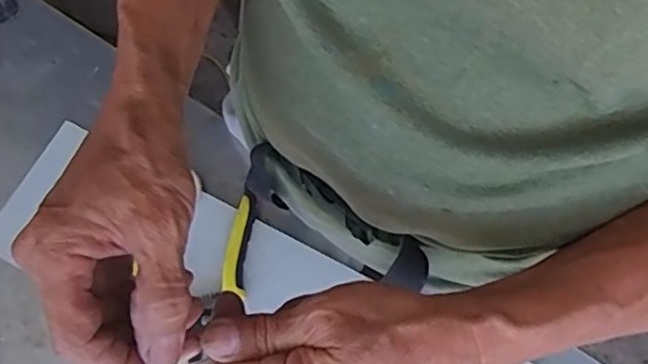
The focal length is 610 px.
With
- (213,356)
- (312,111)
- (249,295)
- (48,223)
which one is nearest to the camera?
(48,223)

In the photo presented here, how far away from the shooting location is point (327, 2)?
0.30 meters

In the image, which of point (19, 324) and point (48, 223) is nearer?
point (48, 223)

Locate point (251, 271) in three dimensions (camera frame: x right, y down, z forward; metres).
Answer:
(-0.063, 0.077, 0.527)

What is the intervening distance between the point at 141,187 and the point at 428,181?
14.2 centimetres

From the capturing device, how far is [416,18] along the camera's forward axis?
0.28 meters

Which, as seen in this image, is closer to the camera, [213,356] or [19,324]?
[213,356]

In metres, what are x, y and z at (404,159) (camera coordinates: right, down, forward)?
(0.041, -0.012, 0.313)

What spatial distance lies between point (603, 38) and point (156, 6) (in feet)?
0.68

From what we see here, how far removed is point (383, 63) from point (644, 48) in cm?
11.3

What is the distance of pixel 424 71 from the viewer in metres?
0.29

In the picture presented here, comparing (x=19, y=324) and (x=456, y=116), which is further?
(x=19, y=324)

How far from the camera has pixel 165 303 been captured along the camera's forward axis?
25.8 centimetres

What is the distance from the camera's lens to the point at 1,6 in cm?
62.4

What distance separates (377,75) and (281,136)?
0.09m

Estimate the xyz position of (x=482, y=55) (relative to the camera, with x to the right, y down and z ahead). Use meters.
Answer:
(0.072, -0.058, 0.279)

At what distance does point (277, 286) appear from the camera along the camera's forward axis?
0.53m

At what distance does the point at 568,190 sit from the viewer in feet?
1.03

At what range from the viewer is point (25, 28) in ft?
2.03

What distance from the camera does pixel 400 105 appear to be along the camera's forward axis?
293 millimetres

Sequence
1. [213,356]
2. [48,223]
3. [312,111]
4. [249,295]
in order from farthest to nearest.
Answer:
[249,295]
[312,111]
[213,356]
[48,223]

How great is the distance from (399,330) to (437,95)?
0.365 feet

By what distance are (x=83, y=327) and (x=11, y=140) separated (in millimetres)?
397
